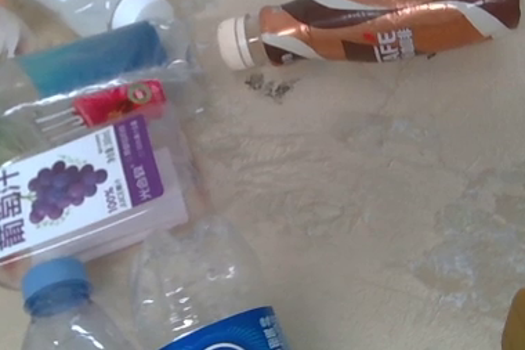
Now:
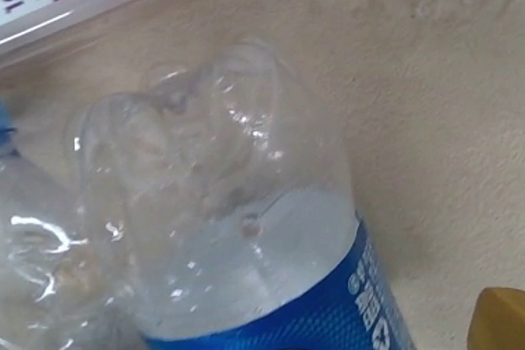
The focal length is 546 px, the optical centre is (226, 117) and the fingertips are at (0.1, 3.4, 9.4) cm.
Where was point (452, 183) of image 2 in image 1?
[336, 324]
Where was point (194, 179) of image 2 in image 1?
[189, 258]
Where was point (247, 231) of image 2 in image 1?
[212, 281]
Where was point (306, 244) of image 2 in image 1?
[239, 294]
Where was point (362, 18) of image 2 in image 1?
[281, 236]
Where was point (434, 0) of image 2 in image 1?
[316, 226]
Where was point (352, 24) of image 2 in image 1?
[276, 239]
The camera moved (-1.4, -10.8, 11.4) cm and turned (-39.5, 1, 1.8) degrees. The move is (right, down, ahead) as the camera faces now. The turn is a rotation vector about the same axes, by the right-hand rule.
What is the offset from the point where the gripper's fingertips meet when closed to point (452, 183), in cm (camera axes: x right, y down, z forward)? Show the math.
Match in image 1: (336, 324)
Lens distortion: small
Corrected for the turn = (336, 324) rotated by (39.5, -1, -1.8) degrees = (325, -72)
Parallax in y = -72 − 183 = -255 px
Pixels from centre = -72 − 117 = -189 px
Depth = (focal length × move down − pixels from centre × move ahead) ÷ parallax = (546 × (-10.8) − (-189) × 11.4) ÷ (-255) = (-5896.8 − (-2154.6)) ÷ (-255) = -3742.2 ÷ (-255) = 14.7 cm
Right of the camera = (x − centre x) × depth ÷ focal length = (452 − 226) × 14.7 ÷ 546 = 6.1 cm
Down from the camera = (y − centre y) × depth ÷ focal length = (183 − 117) × 14.7 ÷ 546 = 1.8 cm
From the fingertips = (right, down, depth) − fingertips = (6.1, 1.8, 14.7) − (0.1, 3.4, 9.4) = (6.0, -1.6, 5.3) cm
Between the fingers? no
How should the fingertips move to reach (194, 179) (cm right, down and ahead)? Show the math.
Match in image 1: (189, 258)
Lens distortion: small
Corrected for the turn = (189, 258) rotated by (39.5, -1, -1.8) degrees = (174, -136)
Parallax in y = -136 − 179 = -315 px
Pixels from centre = -136 − 117 = -253 px
Depth = (focal length × move down − pixels from centre × move ahead) ÷ parallax = (546 × (-10.8) − (-253) × 11.4) ÷ (-315) = (-5896.8 − (-2884.2)) ÷ (-315) = -3012.6 ÷ (-315) = 9.6 cm
Right of the camera = (x − centre x) × depth ÷ focal length = (194 − 226) × 9.6 ÷ 546 = -0.6 cm
Down from the camera = (y − centre y) × depth ÷ focal length = (179 − 117) × 9.6 ÷ 546 = 1.1 cm
From the fingertips = (right, down, depth) − fingertips = (-0.6, 1.1, 9.6) − (0.1, 3.4, 9.4) = (-0.7, -2.3, 0.2) cm
Between the fingers? no
